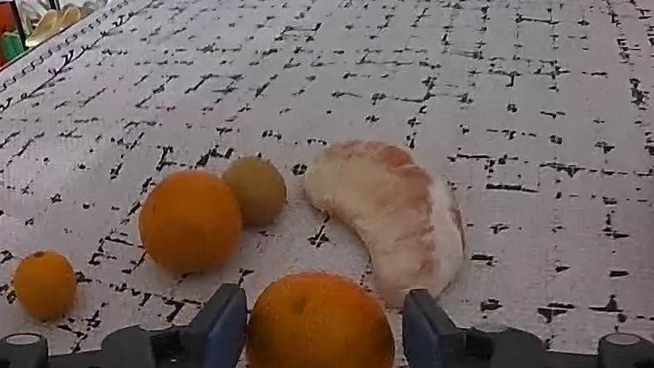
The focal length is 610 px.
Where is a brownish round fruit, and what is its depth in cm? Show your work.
Position in the image: (254, 191)
Opposite edges: (242, 157), (274, 221)
Apparent size = √((274 - 242)² + (221 - 157)²) = 72 px
True size ≈ 2.8 cm
Distance = focal length × true size / apparent size = 610 × 2.8 / 72 = 23.7 cm
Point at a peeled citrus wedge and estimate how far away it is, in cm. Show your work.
Position in the image: (399, 224)
Opposite edges: (359, 239), (441, 178)
Apparent size = √((441 - 359)² + (239 - 178)²) = 102 px
True size ≈ 3.8 cm
Distance = focal length × true size / apparent size = 610 × 3.8 / 102 = 22.7 cm
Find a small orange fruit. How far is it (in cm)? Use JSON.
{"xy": [43, 285], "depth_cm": 19.9}
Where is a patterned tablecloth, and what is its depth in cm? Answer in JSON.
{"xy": [468, 73], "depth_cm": 32.5}
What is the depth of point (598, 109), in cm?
27.9
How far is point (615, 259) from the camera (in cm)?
19.8
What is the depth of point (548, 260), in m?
0.203
